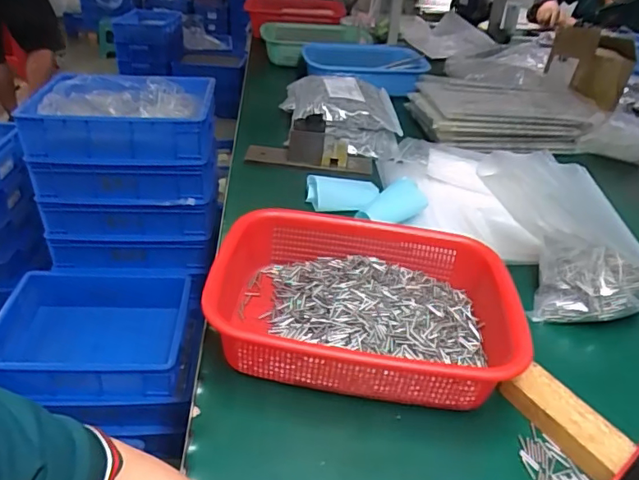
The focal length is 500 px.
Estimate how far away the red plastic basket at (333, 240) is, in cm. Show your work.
Edge pixels: (204, 285), (532, 337)
Physical span ≈ 33.6 cm
Apparent span = √((532 - 204)² + (337 - 285)²) = 332 px
Depth = focal length · physical span / apparent span = 500 · 33.6 / 332 = 50.6 cm
